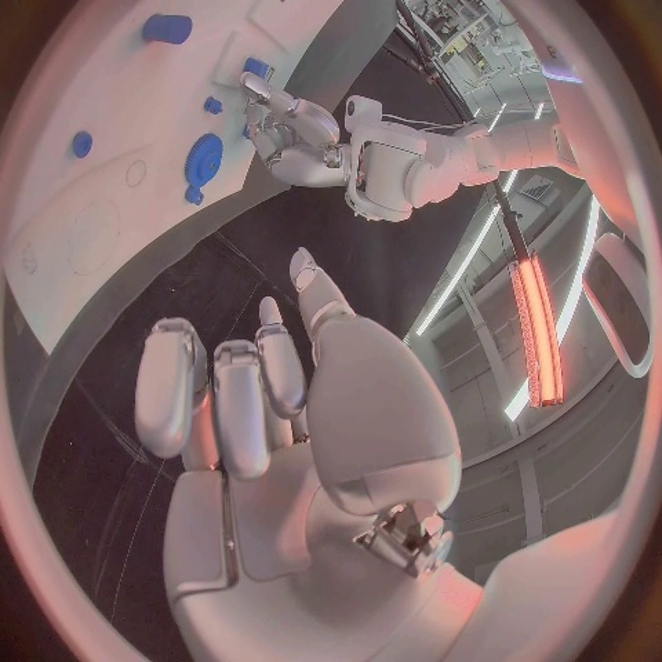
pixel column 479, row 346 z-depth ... 215.3 centimeters
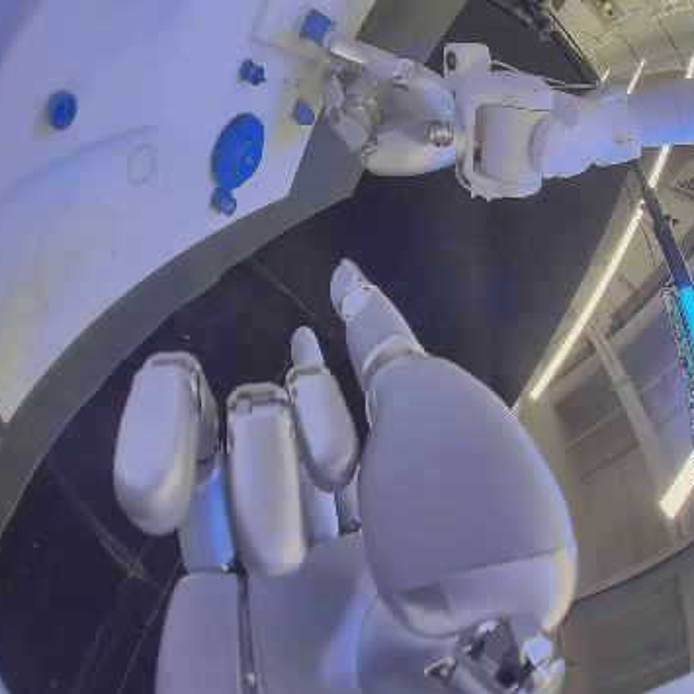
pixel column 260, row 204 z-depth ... 33.6 centimeters
